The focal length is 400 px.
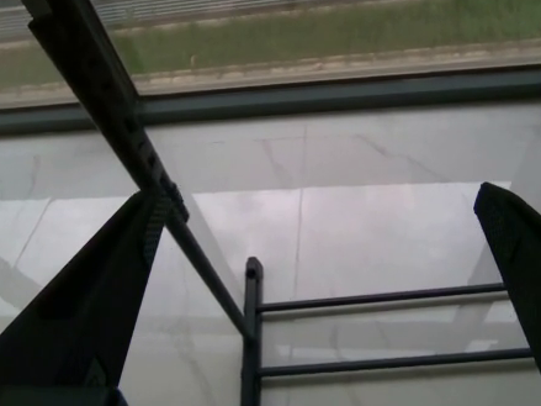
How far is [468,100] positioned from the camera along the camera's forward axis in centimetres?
114.7

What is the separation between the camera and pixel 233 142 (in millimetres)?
1232

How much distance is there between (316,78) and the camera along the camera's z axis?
122.3cm

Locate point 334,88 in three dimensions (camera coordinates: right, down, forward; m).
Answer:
(0.195, -0.348, 1.209)

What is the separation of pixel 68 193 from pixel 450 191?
42.45 inches

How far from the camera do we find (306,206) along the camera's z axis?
104.6cm

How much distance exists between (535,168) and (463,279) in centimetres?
38.6

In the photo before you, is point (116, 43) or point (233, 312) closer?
point (233, 312)

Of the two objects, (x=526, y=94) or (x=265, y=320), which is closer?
(x=265, y=320)

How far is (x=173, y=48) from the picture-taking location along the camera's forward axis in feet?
3.94

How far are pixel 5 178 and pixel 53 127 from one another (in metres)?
0.22

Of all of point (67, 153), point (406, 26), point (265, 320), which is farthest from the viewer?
point (67, 153)

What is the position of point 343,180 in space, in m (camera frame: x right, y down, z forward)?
(0.197, -0.060, 1.075)

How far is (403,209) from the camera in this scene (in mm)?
991

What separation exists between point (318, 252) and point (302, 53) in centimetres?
59.5

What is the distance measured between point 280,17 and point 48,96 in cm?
82.5

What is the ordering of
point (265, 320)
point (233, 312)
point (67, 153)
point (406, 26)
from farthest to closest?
1. point (67, 153)
2. point (406, 26)
3. point (265, 320)
4. point (233, 312)

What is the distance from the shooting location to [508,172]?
3.286 ft

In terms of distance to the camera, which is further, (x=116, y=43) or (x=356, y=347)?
(x=116, y=43)

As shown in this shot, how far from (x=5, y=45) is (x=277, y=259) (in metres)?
1.05

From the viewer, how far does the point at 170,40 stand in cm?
118.1

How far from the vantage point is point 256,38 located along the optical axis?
1150mm

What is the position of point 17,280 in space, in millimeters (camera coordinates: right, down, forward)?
(-651, 200, 1054)
